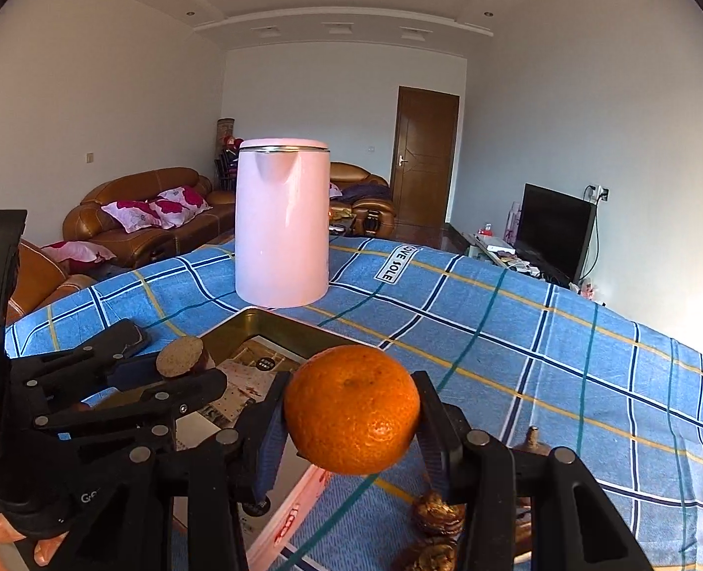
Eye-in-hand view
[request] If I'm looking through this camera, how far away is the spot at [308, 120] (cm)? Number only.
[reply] 385.3
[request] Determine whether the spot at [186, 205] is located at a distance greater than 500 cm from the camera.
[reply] No.
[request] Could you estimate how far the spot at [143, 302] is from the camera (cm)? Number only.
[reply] 34.1
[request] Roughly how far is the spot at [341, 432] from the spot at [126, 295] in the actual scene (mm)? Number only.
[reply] 398
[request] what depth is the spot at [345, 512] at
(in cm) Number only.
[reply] 15.5
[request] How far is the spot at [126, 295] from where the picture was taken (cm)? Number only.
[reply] 33.3
